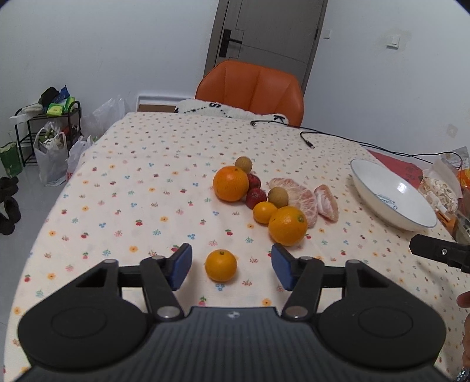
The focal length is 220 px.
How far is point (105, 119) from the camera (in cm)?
125.7
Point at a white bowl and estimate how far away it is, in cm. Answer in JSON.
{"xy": [379, 203], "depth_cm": 26.5}
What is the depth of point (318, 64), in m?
1.473
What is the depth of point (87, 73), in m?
1.211
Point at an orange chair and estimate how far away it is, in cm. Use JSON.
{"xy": [249, 88], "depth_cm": 91.2}
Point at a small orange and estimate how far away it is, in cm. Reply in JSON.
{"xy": [221, 265], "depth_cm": 15.8}
